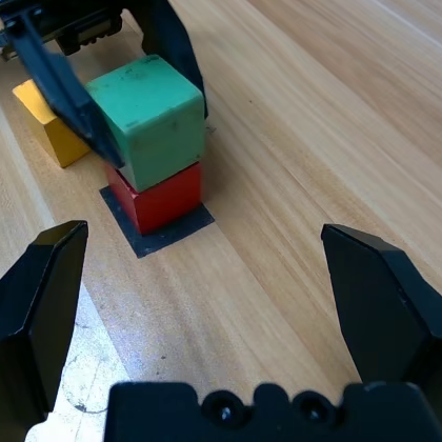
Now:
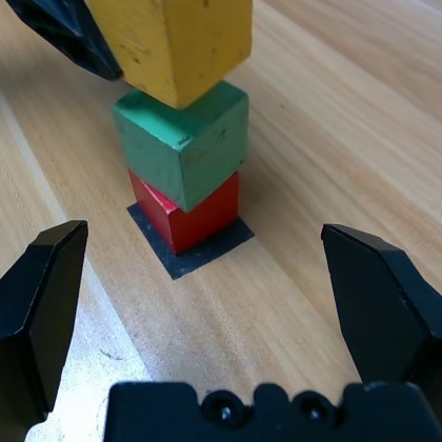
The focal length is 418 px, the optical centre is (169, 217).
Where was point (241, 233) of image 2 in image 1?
[203, 218]
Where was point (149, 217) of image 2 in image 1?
[119, 200]
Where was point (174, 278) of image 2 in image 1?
[139, 257]
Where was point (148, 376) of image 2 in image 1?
[111, 343]
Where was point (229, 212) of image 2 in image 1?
[193, 198]
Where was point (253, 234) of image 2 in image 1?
[213, 219]
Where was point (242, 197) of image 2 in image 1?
[206, 185]
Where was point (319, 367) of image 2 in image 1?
[261, 340]
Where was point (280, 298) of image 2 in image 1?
[233, 278]
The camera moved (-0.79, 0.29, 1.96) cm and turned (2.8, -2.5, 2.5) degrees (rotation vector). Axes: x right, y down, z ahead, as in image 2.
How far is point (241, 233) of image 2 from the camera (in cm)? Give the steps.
Match in image 1: (203, 218)
Lens distortion: small
With the camera's turn undone = (203, 218) rotated by (-2.8, 2.5, -2.5) degrees = (222, 237)
Shift in x = 222 - 241 = -19 px
Pixels from centre = 222 - 169 = 53 px
Depth = (focal length × move right - pixels from centre × move ahead) / shift = (418 × (-0.79) - 53 × 1.96) / (-19) = (-330.22 - 103.88) / (-19) = -434.1 / (-19) = 22.8 cm
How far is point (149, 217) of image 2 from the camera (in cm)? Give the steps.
Match in image 1: (119, 200)
Lens distortion: small
With the camera's turn undone = (119, 200) rotated by (-2.8, 2.5, -2.5) degrees = (137, 222)
Shift in x = 137 - 149 = -12 px
Pixels from centre = 137 - 169 = -32 px
Depth = (focal length × move right - pixels from centre × move ahead) / shift = (418 × (-0.79) - (-32) × 1.96) / (-12) = (-330.22 - (-62.72)) / (-12) = -267.5 / (-12) = 22.3 cm
